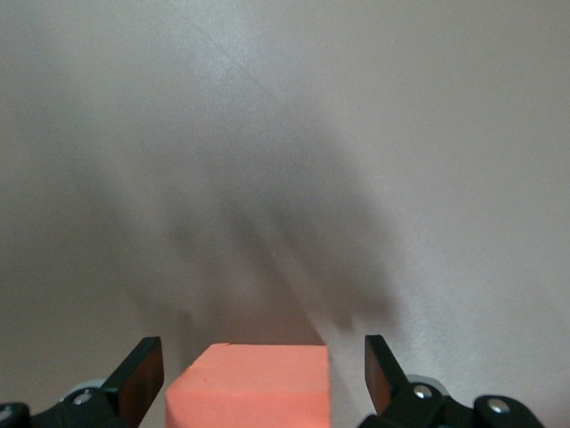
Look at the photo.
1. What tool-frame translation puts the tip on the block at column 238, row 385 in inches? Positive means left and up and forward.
(0.3, -0.2, -1.2)
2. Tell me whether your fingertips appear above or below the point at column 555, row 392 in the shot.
above
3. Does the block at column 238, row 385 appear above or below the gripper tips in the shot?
below
